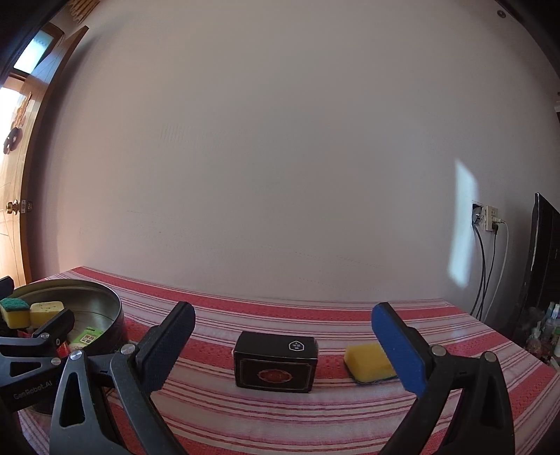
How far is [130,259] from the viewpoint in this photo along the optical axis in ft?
1.57

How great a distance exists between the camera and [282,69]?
39.6cm

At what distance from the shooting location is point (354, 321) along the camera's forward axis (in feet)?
1.22

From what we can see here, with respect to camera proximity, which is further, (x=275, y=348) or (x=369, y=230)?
(x=369, y=230)

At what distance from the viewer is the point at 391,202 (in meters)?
0.45

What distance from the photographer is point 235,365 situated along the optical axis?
19.3cm

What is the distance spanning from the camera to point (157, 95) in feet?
1.32

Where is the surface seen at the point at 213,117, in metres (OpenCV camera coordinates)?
(-0.162, -0.296, 0.420)

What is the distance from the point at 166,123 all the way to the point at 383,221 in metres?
0.58

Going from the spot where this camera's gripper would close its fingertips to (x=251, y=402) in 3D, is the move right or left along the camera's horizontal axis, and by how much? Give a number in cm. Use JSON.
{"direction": "left", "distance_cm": 3.4}

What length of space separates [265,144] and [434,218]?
1.492 feet

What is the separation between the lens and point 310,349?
202 millimetres

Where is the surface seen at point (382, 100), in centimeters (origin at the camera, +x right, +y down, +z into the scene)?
(24.8, -36.1, 40.7)

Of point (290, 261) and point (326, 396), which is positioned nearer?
point (326, 396)

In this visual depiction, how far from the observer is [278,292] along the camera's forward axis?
0.48 m

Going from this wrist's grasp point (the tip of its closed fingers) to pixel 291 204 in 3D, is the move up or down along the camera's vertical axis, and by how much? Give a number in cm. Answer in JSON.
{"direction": "up", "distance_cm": 12.2}

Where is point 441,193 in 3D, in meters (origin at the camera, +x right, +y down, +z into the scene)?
(0.417, -0.136, 0.441)

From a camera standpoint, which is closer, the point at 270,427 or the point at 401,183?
the point at 270,427

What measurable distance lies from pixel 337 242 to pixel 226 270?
10.11 inches

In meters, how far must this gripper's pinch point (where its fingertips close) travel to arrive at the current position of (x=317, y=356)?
0.10

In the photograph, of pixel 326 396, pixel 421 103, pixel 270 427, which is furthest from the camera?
pixel 421 103

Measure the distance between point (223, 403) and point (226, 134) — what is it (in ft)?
1.61

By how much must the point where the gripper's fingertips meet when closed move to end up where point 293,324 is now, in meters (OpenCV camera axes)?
(0.018, 0.104, 0.228)

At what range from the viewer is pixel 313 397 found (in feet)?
0.63

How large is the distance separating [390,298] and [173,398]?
50.3 cm

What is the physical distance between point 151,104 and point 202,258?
0.45 metres

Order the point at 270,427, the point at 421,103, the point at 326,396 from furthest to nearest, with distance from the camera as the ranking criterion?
1. the point at 421,103
2. the point at 326,396
3. the point at 270,427
